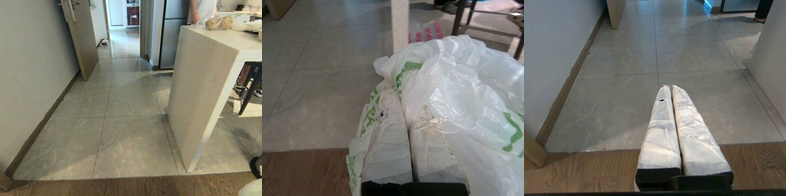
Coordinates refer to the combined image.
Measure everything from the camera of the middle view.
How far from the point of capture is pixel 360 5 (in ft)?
6.661

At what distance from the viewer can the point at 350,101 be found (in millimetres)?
1060

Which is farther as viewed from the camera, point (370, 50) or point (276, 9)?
point (276, 9)

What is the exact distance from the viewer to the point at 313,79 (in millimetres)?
1197

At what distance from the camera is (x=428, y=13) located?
71.60 inches

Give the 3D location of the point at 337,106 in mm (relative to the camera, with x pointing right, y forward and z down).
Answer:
(-297, 1037, 47)

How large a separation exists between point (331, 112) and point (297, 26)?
3.856ft

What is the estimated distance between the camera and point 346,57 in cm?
135.7

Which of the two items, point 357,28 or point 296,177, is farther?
point 357,28

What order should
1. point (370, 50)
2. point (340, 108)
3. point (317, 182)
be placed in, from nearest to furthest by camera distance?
point (317, 182) < point (340, 108) < point (370, 50)

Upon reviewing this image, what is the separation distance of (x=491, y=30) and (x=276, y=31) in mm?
1788

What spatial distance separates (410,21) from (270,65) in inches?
46.10

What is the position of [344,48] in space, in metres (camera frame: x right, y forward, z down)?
(-0.361, 1.450, -0.372)

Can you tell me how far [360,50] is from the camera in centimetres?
141.4

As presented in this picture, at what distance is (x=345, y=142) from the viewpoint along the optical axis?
0.874 m

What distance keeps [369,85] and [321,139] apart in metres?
0.416

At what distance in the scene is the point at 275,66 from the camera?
1316 mm
